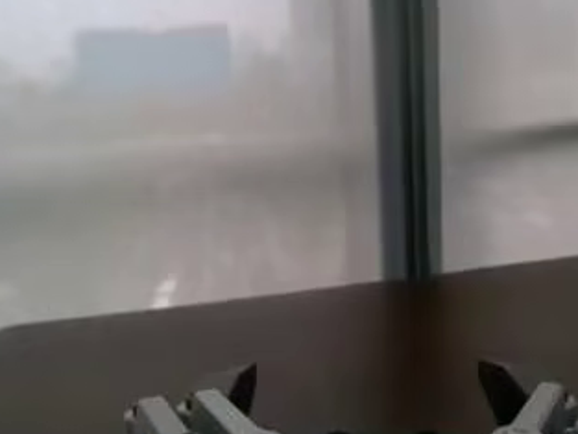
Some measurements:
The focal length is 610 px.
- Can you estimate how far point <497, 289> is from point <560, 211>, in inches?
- 12.6 in
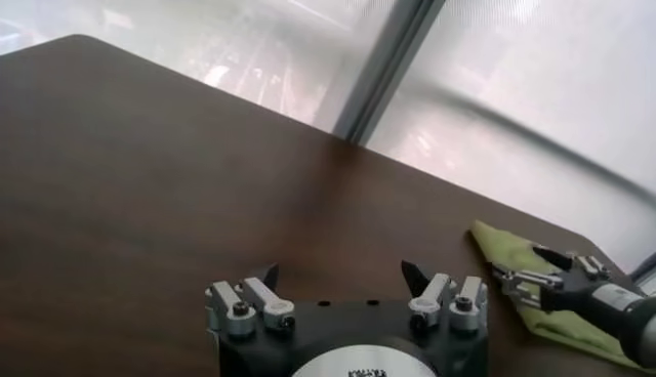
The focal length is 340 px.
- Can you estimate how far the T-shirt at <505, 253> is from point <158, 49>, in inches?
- 30.1 in
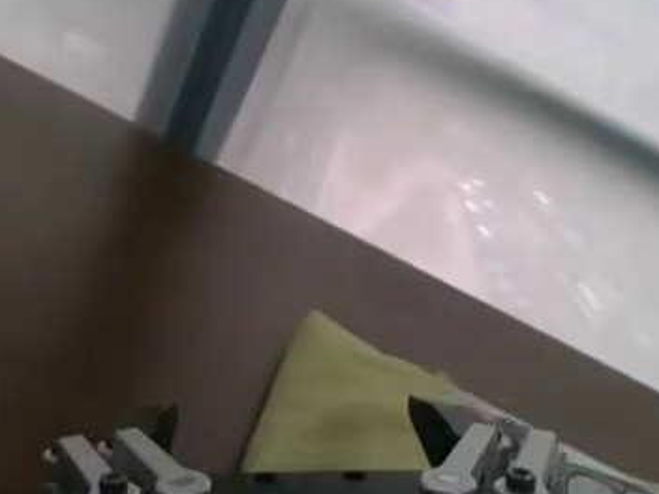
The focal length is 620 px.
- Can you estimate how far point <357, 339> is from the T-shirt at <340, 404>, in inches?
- 2.7 in
